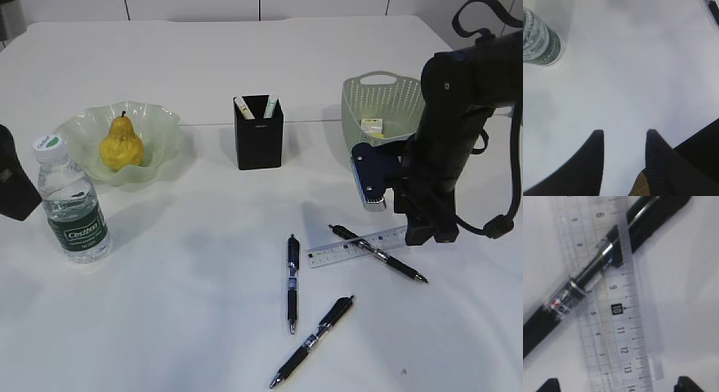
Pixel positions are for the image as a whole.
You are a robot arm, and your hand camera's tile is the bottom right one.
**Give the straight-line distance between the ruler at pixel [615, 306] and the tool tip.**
I'd put it at 3.9 cm.

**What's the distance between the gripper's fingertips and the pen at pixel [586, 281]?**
Distance is 4.8 cm.

